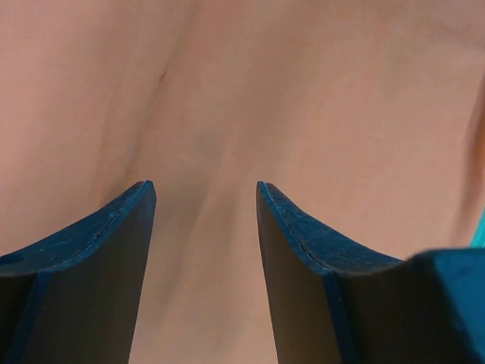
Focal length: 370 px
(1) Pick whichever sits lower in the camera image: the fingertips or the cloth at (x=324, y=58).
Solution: the fingertips
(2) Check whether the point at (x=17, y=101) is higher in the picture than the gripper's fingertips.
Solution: yes
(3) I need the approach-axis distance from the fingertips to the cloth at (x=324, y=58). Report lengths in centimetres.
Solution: 7.6
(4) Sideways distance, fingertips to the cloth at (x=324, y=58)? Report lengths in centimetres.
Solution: 6.1 right
